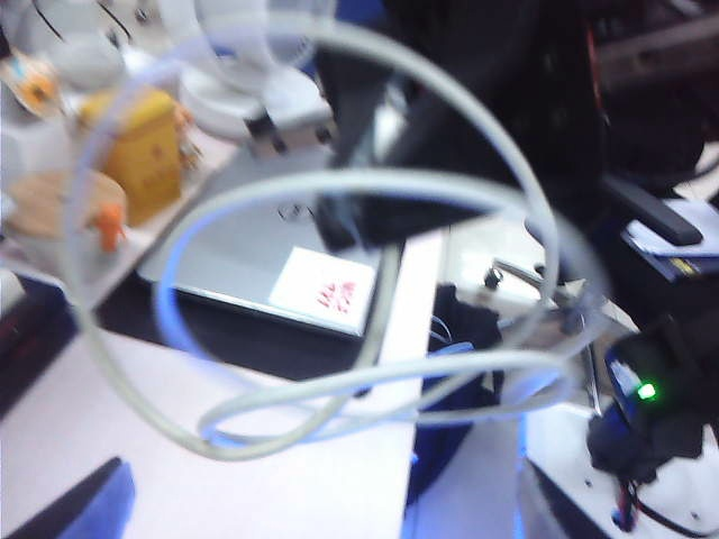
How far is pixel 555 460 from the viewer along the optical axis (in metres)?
0.454

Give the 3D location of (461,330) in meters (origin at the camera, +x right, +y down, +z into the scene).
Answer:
(0.198, 0.129, 1.094)

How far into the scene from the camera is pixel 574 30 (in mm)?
124

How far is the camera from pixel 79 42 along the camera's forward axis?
539 mm

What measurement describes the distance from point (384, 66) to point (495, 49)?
3.1 centimetres

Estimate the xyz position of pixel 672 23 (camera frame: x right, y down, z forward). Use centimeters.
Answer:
(7.8, -6.4, 13.2)

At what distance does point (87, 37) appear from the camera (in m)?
0.545

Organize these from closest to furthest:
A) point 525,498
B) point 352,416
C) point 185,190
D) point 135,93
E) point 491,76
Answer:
point 525,498
point 491,76
point 352,416
point 135,93
point 185,190

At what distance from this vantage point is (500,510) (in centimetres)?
42.6

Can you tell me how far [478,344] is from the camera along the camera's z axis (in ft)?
3.503

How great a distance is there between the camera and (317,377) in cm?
46.7

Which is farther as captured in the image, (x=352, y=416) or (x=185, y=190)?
(x=185, y=190)

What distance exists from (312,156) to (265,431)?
42.5cm

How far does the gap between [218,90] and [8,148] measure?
1.117 feet

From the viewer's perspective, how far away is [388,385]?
1.563 feet

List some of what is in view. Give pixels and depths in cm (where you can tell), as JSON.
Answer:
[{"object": "white charging cable", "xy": [360, 183]}, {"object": "laptop", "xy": [282, 271], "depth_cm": 53.8}]

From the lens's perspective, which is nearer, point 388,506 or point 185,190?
point 388,506

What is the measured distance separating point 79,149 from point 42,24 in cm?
24.4
